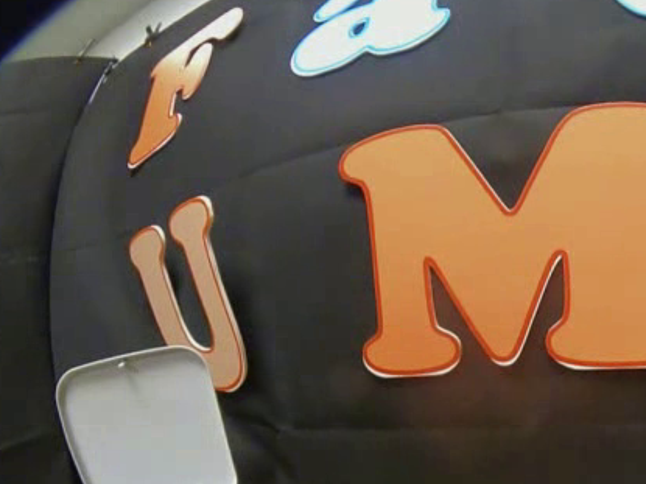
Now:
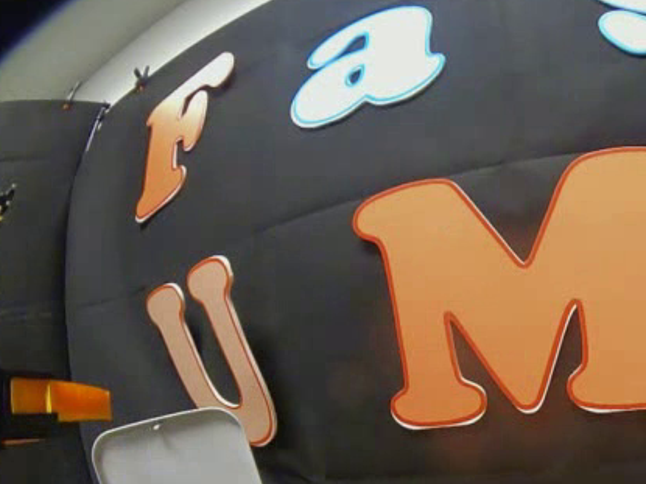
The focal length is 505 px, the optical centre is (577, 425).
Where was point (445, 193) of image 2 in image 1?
[436, 139]
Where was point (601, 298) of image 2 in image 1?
[587, 250]
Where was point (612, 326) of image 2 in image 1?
[596, 279]
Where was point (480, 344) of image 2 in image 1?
[458, 292]
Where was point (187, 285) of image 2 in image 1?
[169, 226]
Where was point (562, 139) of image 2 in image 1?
[562, 92]
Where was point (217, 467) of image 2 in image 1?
[180, 409]
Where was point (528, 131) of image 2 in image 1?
[527, 83]
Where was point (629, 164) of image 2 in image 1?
[627, 118]
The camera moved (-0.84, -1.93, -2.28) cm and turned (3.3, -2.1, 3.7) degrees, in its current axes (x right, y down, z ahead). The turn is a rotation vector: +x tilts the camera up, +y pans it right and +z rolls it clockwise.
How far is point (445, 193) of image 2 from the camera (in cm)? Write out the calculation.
In image 1: (436, 139)
Lens distortion: too large to triangulate
Depth ≈ 49.8 cm
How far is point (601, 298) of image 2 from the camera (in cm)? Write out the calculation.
In image 1: (587, 250)
Lens distortion: too large to triangulate
Depth ≈ 52.1 cm
